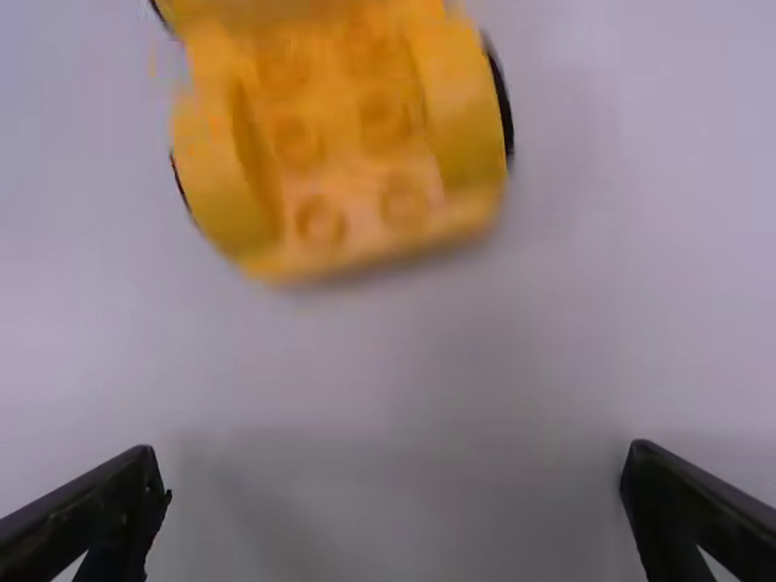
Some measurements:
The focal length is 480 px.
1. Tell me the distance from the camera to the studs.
The camera is separated from the studs by 87 mm.
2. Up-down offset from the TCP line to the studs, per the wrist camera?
From the hand camera's perspective, the studs are offset from the gripper centerline by 50 mm up.
